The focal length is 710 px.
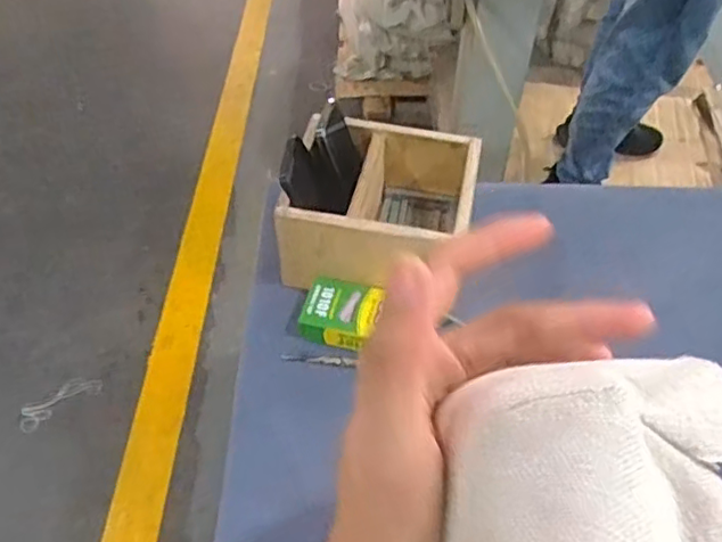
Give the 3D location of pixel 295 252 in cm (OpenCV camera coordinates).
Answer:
(-7.7, -2.2, 82.8)

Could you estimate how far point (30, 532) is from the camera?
58.03 inches

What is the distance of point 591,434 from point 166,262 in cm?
176.9

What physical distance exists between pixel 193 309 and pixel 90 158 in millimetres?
720

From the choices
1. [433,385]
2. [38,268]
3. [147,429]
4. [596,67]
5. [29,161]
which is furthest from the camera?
[29,161]

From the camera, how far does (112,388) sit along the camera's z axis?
65.86 inches

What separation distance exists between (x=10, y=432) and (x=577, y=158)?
139.0 cm

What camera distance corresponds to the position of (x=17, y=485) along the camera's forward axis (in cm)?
151.9

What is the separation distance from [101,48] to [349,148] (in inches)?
74.78

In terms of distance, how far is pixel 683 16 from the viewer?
1218 mm

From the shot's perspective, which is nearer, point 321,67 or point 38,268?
point 38,268

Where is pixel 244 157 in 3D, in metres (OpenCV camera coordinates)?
(-0.357, -0.346, 2.156)

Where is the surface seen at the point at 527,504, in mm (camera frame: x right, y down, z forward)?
(46, 64, 193)

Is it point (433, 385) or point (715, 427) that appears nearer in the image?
point (715, 427)

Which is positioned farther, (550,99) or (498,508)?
(550,99)

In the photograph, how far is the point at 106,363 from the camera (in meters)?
1.70

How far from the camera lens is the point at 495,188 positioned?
0.99 metres

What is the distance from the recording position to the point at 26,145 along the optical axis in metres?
2.23

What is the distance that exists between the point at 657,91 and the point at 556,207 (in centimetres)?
54.3

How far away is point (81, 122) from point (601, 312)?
7.564ft

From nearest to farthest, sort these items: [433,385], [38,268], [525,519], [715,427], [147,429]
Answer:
[525,519]
[715,427]
[433,385]
[147,429]
[38,268]

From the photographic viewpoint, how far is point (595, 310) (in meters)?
0.28

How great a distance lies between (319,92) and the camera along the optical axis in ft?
7.52
